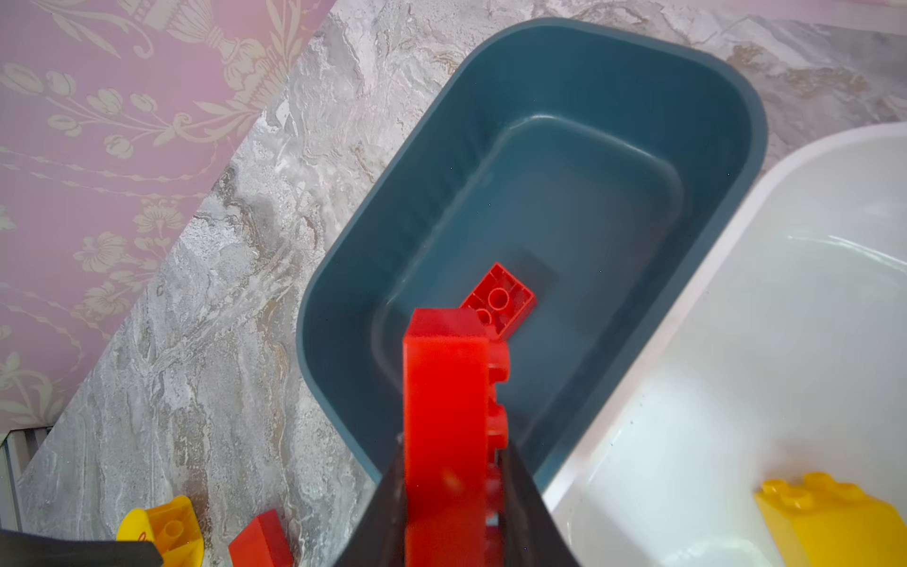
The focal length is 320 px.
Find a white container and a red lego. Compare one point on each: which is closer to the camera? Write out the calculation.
White container: at (763, 386), depth ≈ 15.9 cm
Red lego: at (502, 300), depth ≈ 19.9 cm
Comparison: 15.9 < 19.9
Answer: white container
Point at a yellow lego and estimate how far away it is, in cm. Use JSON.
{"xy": [833, 526], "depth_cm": 11.8}
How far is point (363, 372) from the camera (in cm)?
21.5
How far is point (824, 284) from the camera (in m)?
0.160
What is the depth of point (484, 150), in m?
0.244
